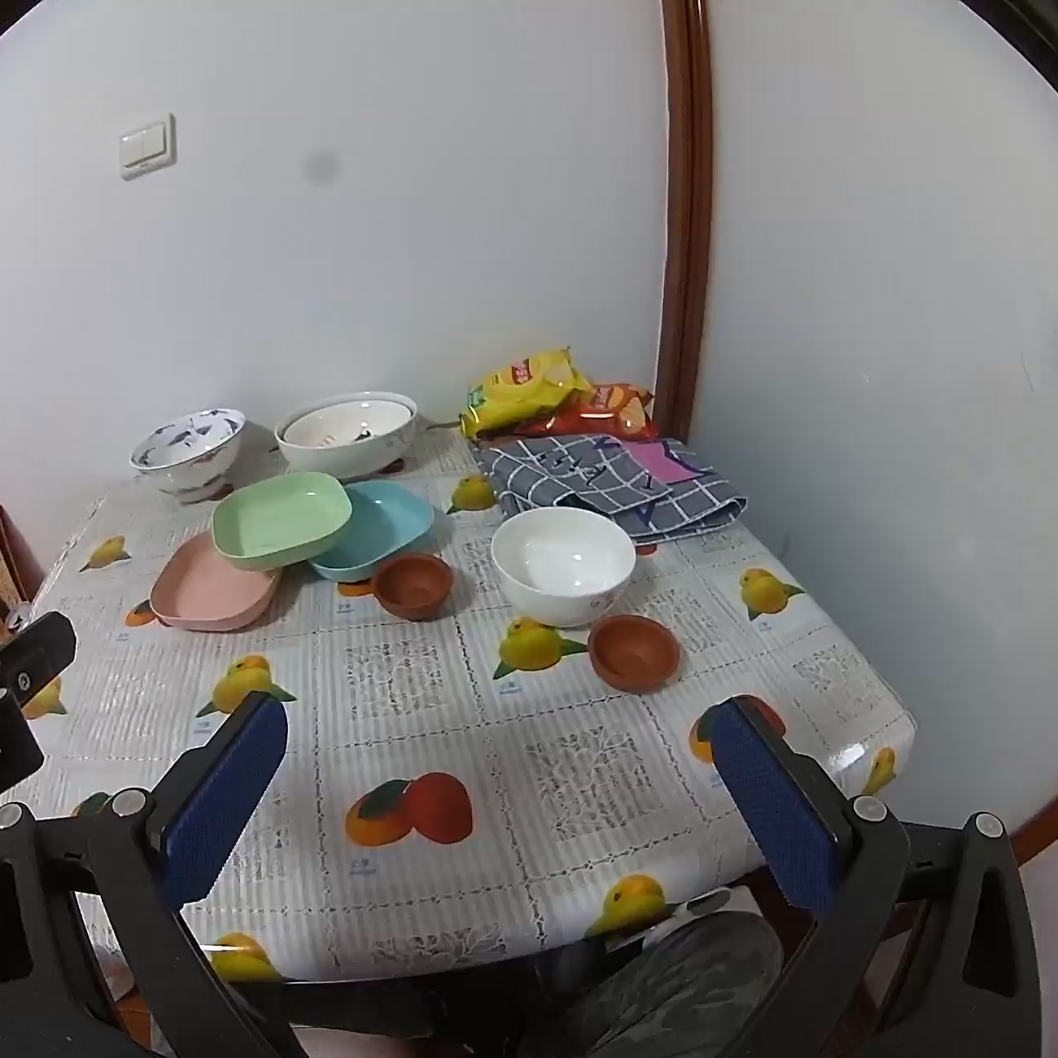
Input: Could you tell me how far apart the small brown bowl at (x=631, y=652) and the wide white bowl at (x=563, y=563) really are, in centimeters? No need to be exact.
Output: around 11 cm
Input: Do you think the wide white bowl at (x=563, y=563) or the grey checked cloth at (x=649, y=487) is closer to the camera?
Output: the wide white bowl
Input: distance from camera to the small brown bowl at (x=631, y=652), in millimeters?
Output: around 387 mm
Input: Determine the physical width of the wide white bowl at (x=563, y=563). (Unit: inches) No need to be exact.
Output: around 5 in
